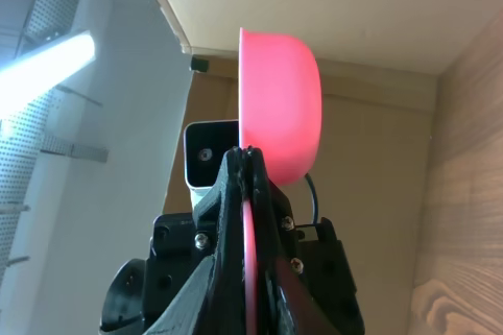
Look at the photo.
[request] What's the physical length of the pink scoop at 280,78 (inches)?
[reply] 2.5 inches.
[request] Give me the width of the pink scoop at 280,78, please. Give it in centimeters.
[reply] 3.3 centimeters.
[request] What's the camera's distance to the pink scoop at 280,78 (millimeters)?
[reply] 135 millimeters.
